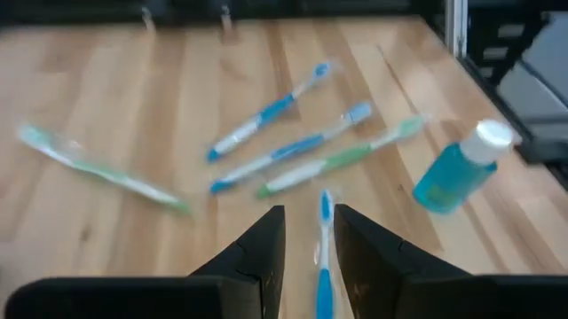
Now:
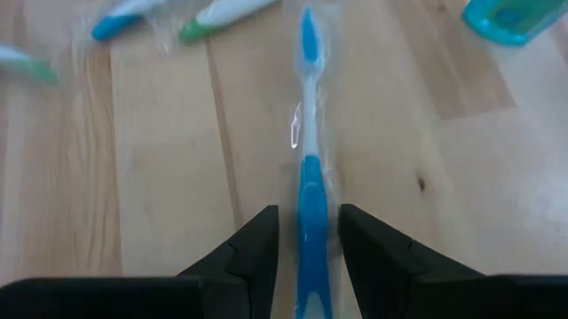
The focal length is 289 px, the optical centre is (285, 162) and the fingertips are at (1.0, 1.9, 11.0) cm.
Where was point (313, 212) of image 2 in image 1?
[325, 304]
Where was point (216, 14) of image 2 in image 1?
[276, 185]
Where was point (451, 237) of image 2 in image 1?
out of view
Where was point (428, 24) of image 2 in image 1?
[392, 197]
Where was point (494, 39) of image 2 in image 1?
[430, 208]
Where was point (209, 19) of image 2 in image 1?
[273, 187]
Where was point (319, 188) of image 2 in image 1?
[328, 289]
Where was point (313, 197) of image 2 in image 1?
[325, 294]
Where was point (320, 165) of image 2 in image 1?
[329, 275]
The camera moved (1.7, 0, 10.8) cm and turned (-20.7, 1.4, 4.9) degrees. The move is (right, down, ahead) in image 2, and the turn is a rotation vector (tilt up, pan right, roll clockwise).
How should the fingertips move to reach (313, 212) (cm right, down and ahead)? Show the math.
Match in image 1: (325, 304)
Lens distortion: small
With the camera's turn undone = (325, 304) rotated by (20.7, -1.4, -4.9) degrees = (321, 186)
Disparity in y = 186 - 212 = -26 px
Pixels from centre = 186 - 162 = 24 px
Depth = (focal length · move down - pixels from centre · move ahead) / disparity = (289 · 0 - 24 · 10.8) / (-26) = (0 - 259.2) / (-26) = -259.2 / (-26) = 10.0 cm
Right of the camera = (x - centre x) · depth / focal length = (313 - 285) · 10.0 / 289 = 1.0 cm
Down from the camera = (y - centre y) · depth / focal length = (212 - 162) · 10.0 / 289 = 1.7 cm
From the fingertips = (right, down, depth) - fingertips = (1.0, 1.7, 10.0) - (1.0, 1.9, 11.0) = (0.0, -0.2, -1.0) cm
Would closing now pinch that exact spot? yes
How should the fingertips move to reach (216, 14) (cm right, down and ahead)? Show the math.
Match in image 1: (276, 185)
Lens distortion: small
With the camera's turn undone = (276, 185) rotated by (20.7, -1.4, -4.9) degrees = (266, 79)
Disparity in y = 79 - 14 = 65 px
Pixels from centre = 79 - 162 = -83 px
Depth = (focal length · move down - pixels from centre · move ahead) / disparity = (289 · 0 - (-83) · 10.8) / 65 = (0 - (-896.4)) / 65 = 896.4 / 65 = 13.8 cm
Right of the camera = (x - centre x) · depth / focal length = (216 - 285) · 13.8 / 289 = -3.3 cm
Down from the camera = (y - centre y) · depth / focal length = (14 - 162) · 13.8 / 289 = -7.1 cm
From the fingertips = (right, down, depth) - fingertips = (-3.3, -7.1, 13.8) - (1.0, 1.9, 11.0) = (-4.3, -9.0, 2.8) cm
Would closing now pinch that exact spot? no
